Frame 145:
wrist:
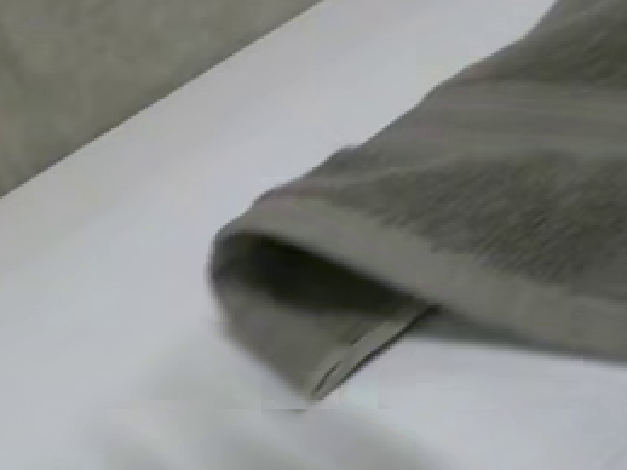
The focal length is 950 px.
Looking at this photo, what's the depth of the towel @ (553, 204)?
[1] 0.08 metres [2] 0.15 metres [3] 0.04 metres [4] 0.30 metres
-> 4
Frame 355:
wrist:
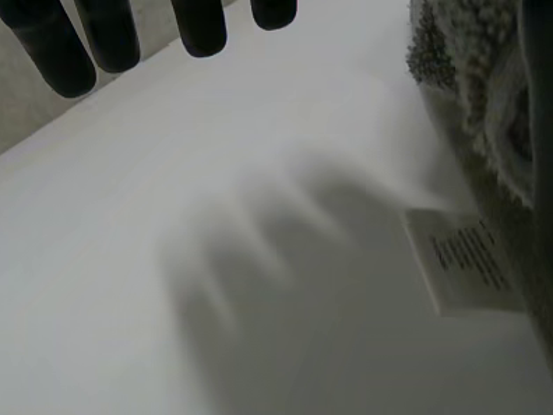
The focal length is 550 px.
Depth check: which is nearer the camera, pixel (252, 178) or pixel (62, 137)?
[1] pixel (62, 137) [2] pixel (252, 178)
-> 2
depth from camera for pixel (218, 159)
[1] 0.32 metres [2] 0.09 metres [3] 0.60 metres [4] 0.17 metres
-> 1
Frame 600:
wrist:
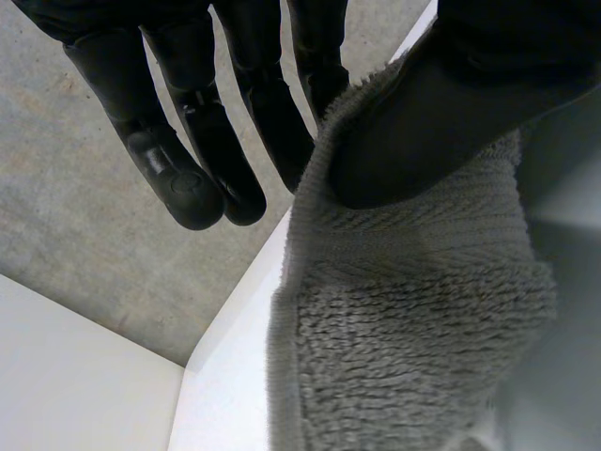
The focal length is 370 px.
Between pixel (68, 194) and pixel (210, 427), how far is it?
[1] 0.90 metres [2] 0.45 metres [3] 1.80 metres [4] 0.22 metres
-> 2
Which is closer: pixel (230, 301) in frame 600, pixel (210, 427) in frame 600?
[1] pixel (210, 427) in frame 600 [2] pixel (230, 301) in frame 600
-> 1
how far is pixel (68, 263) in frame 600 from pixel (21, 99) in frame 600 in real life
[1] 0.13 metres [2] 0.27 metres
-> 2
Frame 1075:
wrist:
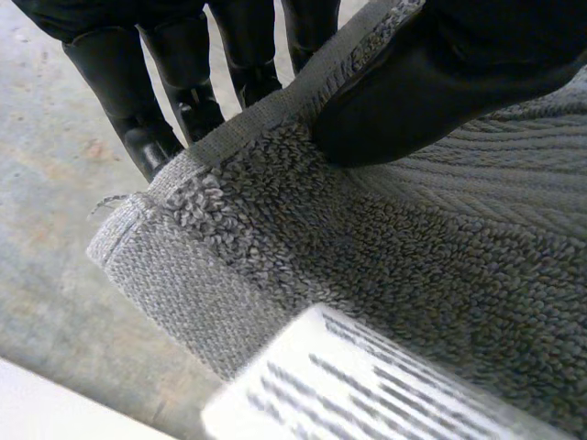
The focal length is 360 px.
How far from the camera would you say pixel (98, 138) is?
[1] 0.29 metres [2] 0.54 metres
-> 2
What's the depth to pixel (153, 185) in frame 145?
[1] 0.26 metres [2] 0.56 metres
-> 2
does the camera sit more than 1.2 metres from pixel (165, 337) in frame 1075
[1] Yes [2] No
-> 2
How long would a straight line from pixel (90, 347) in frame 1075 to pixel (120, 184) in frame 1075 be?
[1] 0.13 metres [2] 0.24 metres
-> 2
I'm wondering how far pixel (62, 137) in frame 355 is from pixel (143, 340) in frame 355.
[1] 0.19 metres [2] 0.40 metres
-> 2
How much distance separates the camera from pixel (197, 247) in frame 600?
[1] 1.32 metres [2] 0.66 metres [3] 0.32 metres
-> 2
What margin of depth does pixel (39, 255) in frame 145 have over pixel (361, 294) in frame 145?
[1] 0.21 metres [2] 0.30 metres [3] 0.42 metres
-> 1
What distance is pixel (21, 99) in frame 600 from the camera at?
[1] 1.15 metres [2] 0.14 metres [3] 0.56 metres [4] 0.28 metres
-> 3
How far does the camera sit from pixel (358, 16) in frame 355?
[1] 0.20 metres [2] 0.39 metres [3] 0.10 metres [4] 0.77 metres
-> 2
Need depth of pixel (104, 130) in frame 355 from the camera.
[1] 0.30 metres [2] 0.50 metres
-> 2
